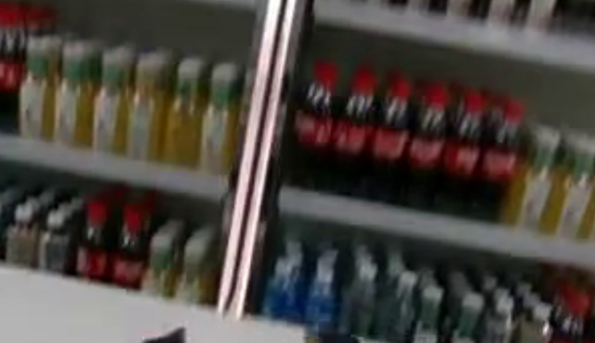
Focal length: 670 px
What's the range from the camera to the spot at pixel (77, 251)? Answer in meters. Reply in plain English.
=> The spot at pixel (77, 251) has a depth from the camera of 1.33 m.
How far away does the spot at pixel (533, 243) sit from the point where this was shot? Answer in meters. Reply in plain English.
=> Looking through the camera, the spot at pixel (533, 243) is about 1.26 m away.
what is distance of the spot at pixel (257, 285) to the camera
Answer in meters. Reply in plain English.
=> The spot at pixel (257, 285) has a depth from the camera of 1.27 m.
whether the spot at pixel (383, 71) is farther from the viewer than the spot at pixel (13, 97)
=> Yes.
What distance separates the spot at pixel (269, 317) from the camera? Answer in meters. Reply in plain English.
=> The distance between the camera and the spot at pixel (269, 317) comes out to 1.30 m.
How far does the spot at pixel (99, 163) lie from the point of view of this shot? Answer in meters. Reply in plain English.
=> The depth at the spot at pixel (99, 163) is 1.26 m.
